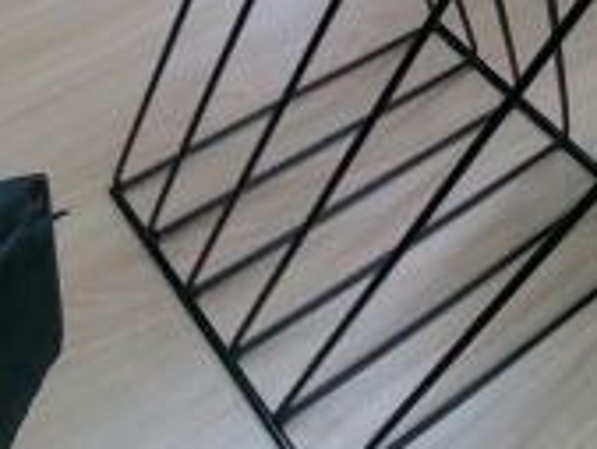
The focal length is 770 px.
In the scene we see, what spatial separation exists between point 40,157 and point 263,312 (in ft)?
0.419

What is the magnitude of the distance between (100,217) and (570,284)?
0.203m

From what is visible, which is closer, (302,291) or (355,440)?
(355,440)

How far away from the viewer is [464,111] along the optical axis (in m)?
0.371

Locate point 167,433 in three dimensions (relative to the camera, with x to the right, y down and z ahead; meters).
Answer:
(-0.048, 0.076, 0.288)

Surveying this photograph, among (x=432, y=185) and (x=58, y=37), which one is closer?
(x=432, y=185)

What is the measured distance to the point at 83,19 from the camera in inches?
15.46

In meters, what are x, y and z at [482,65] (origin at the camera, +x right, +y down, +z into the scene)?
(0.092, -0.080, 0.381)

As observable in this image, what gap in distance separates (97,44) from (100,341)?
6.33 inches

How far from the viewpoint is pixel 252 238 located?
33.1 cm

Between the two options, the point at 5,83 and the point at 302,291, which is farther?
the point at 5,83

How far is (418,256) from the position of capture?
329mm

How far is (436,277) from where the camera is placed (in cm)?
32.4

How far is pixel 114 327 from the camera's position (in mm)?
308

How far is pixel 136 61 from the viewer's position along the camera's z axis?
38.0cm

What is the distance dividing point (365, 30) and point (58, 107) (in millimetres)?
160

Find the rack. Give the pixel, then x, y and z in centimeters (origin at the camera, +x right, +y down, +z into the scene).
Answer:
(429, 150), at (6.1, -3.5, 35.6)

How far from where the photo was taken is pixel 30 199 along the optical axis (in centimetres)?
8.7
